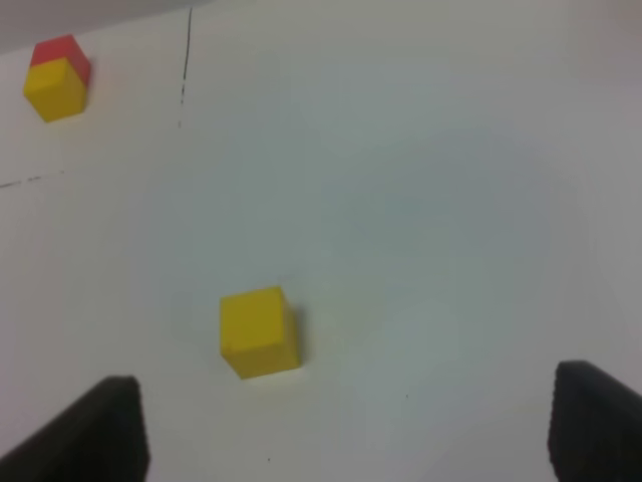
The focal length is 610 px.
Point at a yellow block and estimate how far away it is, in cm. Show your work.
Pixel: (259, 346)
Opposite edges: (249, 292), (265, 373)
Apparent size = sqrt((265 - 249)**2 + (373 - 292)**2) = 83 px
Physical size ~ 5.3 cm
Depth = focal length * physical size / apparent size = 610 * 5.3 / 83 = 39.0 cm
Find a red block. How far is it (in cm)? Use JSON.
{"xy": [54, 49], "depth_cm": 64.4}
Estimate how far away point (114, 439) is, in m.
0.10
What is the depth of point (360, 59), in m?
0.60
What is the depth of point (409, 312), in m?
0.42
